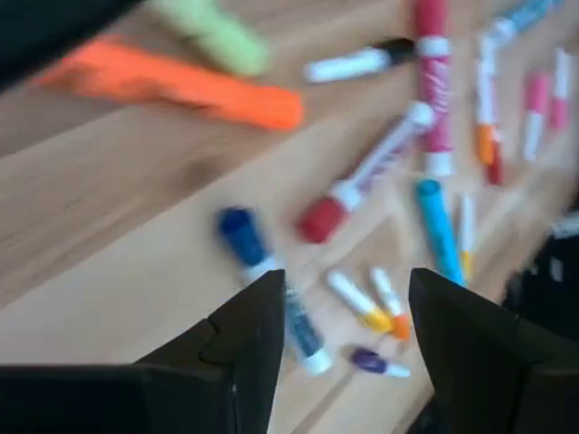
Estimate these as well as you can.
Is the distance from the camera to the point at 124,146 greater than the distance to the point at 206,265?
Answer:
no
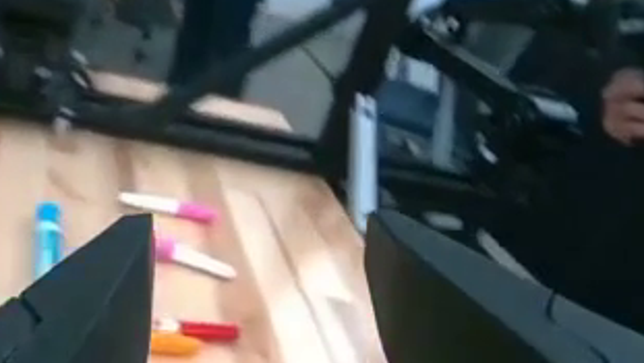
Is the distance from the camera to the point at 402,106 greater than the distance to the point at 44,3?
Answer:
yes
